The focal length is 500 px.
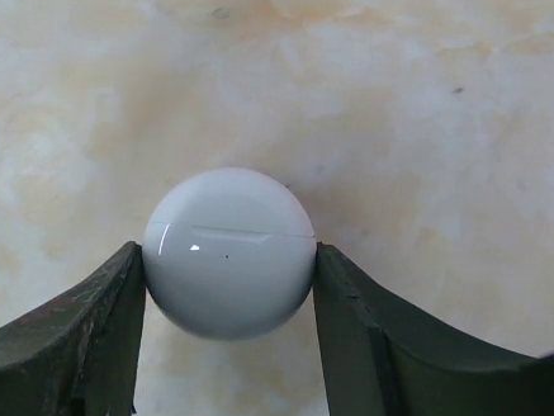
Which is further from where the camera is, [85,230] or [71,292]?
[85,230]

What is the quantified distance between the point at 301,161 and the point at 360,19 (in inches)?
2.13

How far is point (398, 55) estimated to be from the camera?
0.172 metres

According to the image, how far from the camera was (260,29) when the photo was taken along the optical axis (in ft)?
0.569

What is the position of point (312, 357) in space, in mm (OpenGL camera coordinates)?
(12, -50, -169)

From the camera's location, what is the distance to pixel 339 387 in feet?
0.381

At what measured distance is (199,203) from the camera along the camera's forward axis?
5.22 inches

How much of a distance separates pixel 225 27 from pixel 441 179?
9.2cm

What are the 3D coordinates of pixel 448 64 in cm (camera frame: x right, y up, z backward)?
(5.9, 4.9, -17.1)

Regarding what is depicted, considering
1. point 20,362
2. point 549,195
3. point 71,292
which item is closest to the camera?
point 20,362

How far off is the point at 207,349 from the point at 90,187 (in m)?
0.070

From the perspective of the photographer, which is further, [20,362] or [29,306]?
[29,306]

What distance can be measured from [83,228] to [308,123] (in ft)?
0.287

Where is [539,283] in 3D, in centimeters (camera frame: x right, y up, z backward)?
(8.6, -2.5, -16.8)

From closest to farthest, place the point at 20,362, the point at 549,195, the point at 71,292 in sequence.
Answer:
the point at 20,362 → the point at 71,292 → the point at 549,195

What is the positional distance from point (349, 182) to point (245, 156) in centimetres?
3.7

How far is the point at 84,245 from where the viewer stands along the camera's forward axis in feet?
0.566

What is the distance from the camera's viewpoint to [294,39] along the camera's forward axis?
0.173m

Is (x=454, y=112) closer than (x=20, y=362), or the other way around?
(x=20, y=362)

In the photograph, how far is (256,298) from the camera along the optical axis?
0.434 feet

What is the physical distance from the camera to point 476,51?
0.171 meters

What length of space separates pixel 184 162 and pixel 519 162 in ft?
0.372

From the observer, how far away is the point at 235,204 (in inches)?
5.24
